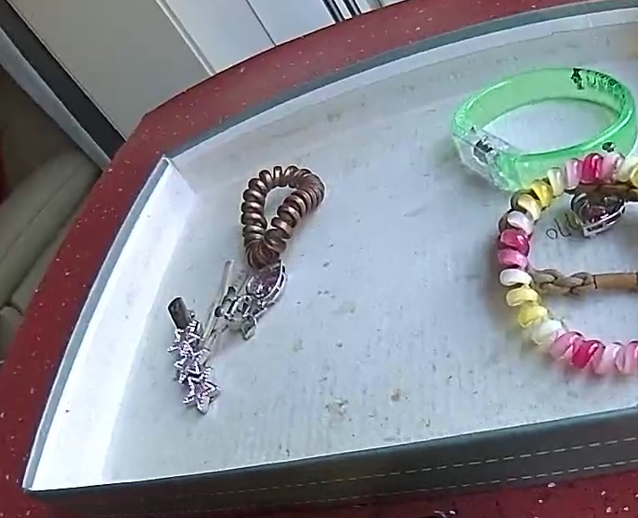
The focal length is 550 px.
Operator: Depth reading at the spot at pixel (353, 469)?
[A] 4.8 inches [B] 7.4 inches
Robot: [A] 4.8 inches
Operator: Based on this photo, what's the distance between the spot at pixel (13, 273) and the spot at pixel (145, 105)?
[A] 31.5 inches [B] 15.8 inches
Robot: [B] 15.8 inches
Operator: What's the z-distance of the spot at pixel (12, 265) from the camera?
[A] 37.3 inches [B] 17.1 inches
Robot: [A] 37.3 inches
